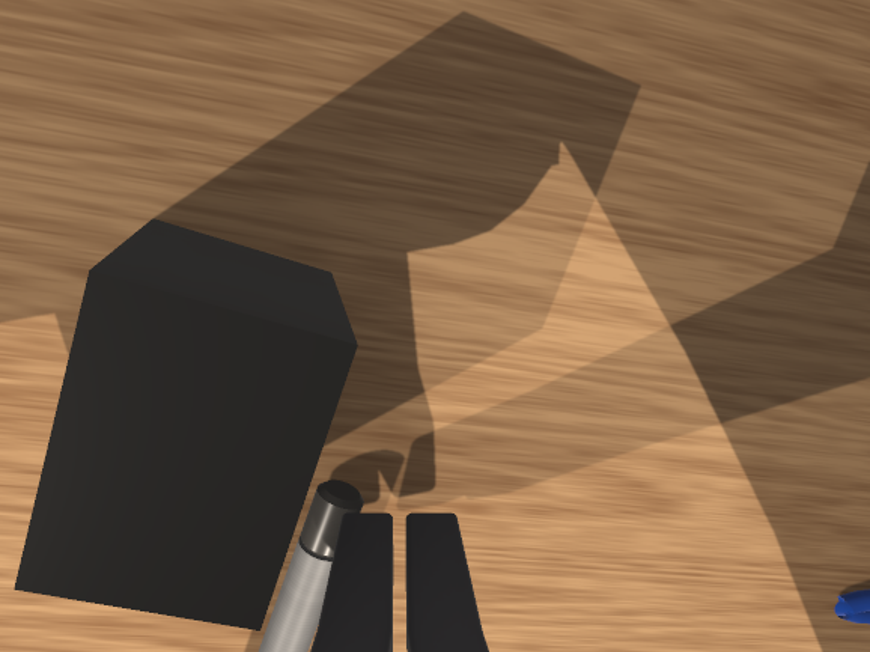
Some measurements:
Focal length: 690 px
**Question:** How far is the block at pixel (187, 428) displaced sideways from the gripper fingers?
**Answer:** Left 2.3 centimeters

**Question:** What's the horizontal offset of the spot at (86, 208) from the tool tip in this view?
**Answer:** Left 4.7 centimeters

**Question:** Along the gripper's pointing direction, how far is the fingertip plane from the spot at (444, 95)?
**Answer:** Approximately 2.9 centimeters

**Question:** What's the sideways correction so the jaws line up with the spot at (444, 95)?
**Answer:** Right 0.6 centimeters

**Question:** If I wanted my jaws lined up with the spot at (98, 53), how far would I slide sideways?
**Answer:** Left 4.3 centimeters

